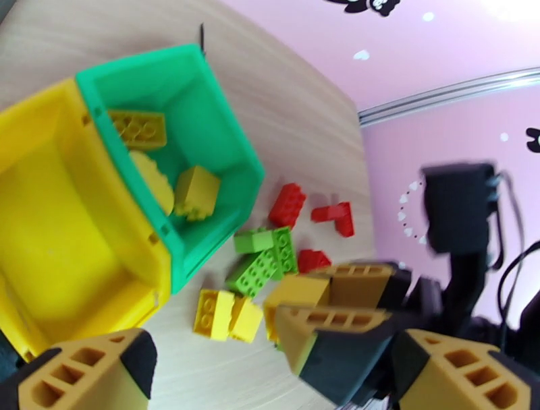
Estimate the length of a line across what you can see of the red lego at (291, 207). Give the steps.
Real size ≈ 3.6 cm
Endpoints: (276, 200), (300, 212)
Size in the image = √((300 - 276)² + (212 - 200)²) = 27 px
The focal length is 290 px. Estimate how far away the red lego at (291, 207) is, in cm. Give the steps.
Depth = focal length · real size / size in the image = 290 · 3.6 / 27 = 38.7 cm
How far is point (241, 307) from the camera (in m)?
0.27
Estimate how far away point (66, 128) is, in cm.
14.7
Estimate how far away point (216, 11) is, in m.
0.35
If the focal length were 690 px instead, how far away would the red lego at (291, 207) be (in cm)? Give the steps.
Depth = focal length · real size / size in the image = 690 · 3.6 / 27 = 92.0 cm
